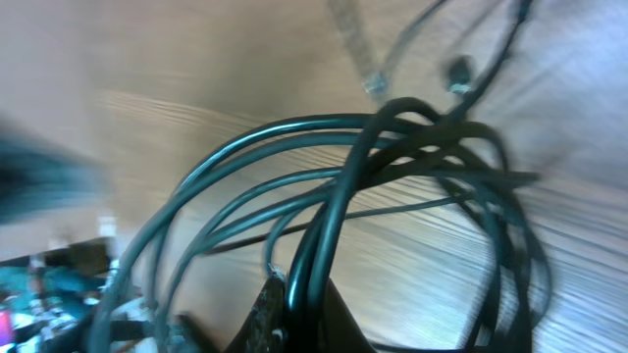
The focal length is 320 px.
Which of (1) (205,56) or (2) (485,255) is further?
(1) (205,56)

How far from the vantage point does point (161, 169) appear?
0.554 meters

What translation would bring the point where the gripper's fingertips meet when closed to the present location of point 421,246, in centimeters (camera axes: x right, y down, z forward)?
(8.6, 2.1, 15.2)

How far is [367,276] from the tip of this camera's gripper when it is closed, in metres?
0.205

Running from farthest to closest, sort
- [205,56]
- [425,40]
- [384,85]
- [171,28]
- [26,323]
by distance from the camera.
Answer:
[26,323], [171,28], [205,56], [384,85], [425,40]

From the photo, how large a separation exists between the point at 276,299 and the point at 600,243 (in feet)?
0.646

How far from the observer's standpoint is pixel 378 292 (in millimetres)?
281

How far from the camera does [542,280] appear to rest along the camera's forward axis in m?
0.196

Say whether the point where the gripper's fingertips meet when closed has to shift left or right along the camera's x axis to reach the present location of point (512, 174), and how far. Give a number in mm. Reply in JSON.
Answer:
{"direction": "right", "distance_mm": 127}

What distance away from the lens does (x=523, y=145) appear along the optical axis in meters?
0.193

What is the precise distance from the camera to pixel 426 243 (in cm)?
24.4

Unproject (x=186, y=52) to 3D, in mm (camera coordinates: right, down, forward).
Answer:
(-173, -170, 441)

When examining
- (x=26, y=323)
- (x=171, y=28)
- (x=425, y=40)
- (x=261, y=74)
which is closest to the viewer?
(x=425, y=40)

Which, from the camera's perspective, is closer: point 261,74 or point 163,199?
point 261,74

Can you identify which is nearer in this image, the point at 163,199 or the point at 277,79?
the point at 277,79

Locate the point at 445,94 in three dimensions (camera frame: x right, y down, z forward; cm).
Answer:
(9.3, -5.5, 21.9)

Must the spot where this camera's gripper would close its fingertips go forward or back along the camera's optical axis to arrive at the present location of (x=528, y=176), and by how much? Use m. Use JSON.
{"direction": "forward", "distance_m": 0.099}

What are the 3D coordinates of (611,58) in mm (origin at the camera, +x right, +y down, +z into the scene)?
(154, -60, 162)

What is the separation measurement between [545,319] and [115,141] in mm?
786

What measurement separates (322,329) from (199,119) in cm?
42.5

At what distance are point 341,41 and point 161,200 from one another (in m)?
0.453

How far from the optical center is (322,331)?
6.3 cm

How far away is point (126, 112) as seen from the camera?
2.067 feet

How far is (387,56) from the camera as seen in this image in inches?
9.62

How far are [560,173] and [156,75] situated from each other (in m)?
0.542

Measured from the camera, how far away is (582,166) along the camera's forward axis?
176mm

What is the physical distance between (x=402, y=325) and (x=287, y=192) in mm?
170
